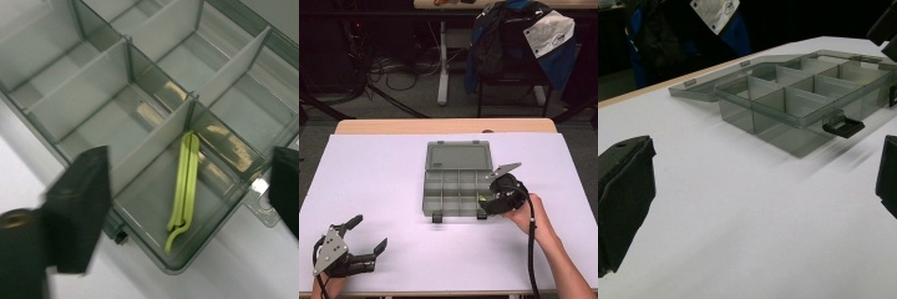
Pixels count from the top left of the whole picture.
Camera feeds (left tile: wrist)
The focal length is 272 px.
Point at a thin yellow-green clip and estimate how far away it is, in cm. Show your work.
Location: (184, 187)
Edges: (177, 237), (194, 134)
Apparent span = √((194 - 177)² + (237 - 134)²) = 104 px
True span ≈ 6.1 cm
Distance = focal length × true span / apparent span = 272 × 6.1 / 104 = 16.0 cm
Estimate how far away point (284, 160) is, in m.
0.08
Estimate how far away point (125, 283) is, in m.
0.14
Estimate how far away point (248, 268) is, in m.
0.15
